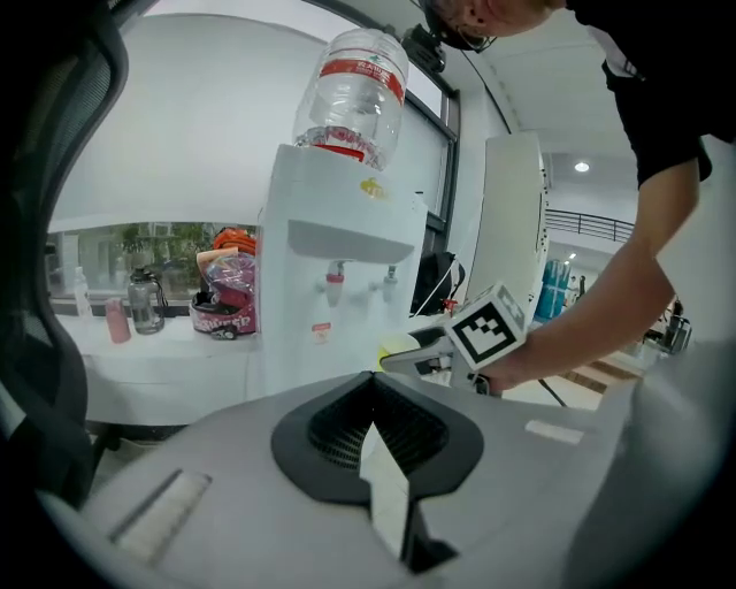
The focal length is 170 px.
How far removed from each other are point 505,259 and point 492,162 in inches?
31.10

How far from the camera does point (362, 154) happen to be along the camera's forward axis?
25.8cm

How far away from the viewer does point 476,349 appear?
0.549 feet

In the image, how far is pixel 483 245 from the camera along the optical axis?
113.5cm

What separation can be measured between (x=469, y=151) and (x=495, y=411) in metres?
1.868

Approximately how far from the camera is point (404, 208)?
0.292 m

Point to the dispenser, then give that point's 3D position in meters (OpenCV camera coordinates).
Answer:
[334,231], at (-0.050, -0.088, 0.231)

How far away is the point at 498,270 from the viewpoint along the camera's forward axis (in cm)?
105.8

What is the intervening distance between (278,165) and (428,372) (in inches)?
12.78

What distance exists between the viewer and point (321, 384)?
0.299 ft

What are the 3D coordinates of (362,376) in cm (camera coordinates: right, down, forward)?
(-0.4, 5.0, 10.0)

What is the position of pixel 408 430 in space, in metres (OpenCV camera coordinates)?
(0.019, 0.068, 0.073)

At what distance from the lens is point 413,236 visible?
0.332 m

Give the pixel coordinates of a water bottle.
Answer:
(350, 91)

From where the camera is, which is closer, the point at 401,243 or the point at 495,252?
the point at 401,243

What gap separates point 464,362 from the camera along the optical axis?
18.7 cm

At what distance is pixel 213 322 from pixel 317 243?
1.461 ft

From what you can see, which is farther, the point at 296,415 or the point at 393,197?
the point at 393,197

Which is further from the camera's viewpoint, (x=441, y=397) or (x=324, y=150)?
(x=324, y=150)
